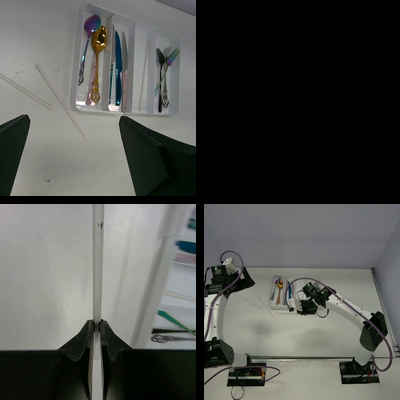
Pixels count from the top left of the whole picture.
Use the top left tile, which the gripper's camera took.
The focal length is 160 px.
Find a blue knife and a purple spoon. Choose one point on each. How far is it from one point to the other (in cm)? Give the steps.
Blue knife: pixel (118, 61), depth: about 45.6 cm
Purple spoon: pixel (92, 22), depth: about 41.2 cm
Difference in the image plane: about 11.9 cm
Depth difference = 45.6 - 41.2 = 4.4 cm
Straight-line distance = sqrt(difference in the image plane^2 + depth difference^2) = sqrt(11.9^2 + 4.4^2) = 12.7 cm
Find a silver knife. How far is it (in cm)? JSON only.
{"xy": [124, 69], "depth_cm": 46.4}
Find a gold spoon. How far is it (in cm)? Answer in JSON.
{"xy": [98, 38], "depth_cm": 41.3}
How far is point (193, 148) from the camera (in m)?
0.073
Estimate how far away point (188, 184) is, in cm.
6.0
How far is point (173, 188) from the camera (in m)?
0.069
